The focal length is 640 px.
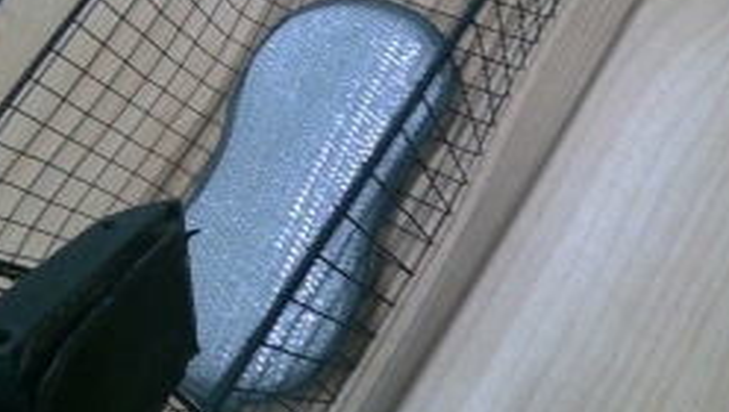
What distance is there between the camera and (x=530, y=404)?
21.2 centimetres

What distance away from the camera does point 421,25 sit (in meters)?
0.256

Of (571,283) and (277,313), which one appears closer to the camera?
(277,313)

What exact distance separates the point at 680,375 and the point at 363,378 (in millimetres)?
108

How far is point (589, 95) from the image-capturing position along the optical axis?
0.239m

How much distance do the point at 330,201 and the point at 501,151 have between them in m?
0.069

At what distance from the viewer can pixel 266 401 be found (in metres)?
0.238

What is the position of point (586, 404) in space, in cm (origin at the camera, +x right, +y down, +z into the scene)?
(7.3, 6.5, 20.6)

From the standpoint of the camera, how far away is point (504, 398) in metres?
0.216

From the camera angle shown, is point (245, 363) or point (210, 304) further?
point (210, 304)

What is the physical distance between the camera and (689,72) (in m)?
0.227

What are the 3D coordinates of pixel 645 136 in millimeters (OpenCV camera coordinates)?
(103, -25, 226)

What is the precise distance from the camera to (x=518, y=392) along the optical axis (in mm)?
215

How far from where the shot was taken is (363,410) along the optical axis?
0.233 meters

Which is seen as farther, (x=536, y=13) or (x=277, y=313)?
(x=536, y=13)

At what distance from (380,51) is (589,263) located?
115 millimetres

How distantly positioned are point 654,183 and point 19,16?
0.362m

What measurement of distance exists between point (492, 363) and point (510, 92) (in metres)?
0.106

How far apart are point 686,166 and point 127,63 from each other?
26.2 centimetres

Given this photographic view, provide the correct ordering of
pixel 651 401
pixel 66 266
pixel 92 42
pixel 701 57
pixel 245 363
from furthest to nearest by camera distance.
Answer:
pixel 92 42 → pixel 701 57 → pixel 651 401 → pixel 245 363 → pixel 66 266

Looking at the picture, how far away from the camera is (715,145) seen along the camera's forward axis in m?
0.216

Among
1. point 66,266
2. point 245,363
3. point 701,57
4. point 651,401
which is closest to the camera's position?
point 66,266

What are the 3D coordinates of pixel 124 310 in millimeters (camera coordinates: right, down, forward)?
(-27, 12, 75)
